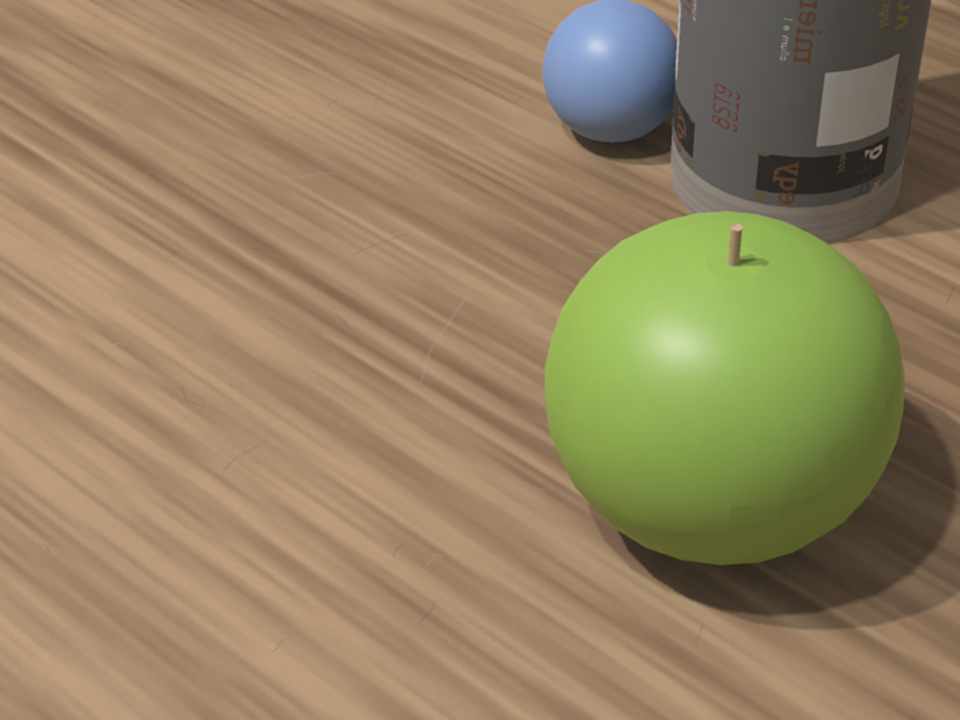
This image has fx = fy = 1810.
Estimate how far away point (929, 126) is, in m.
0.56
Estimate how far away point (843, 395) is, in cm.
39.1
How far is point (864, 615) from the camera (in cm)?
42.5
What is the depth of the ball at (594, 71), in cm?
53.5
